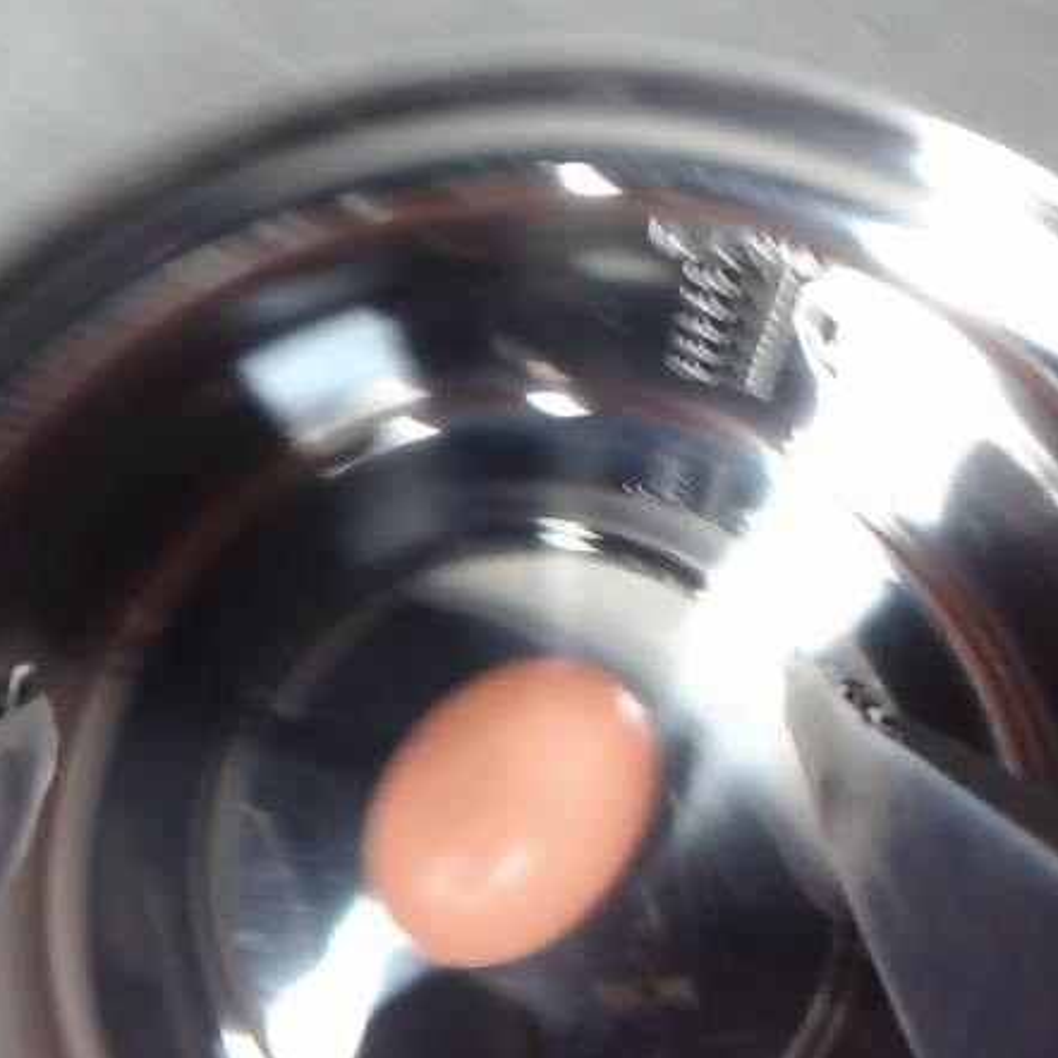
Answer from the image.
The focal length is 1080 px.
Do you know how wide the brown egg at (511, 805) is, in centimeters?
5.6 centimeters or so.
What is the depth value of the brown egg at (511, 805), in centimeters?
Close to 18.0 centimeters.
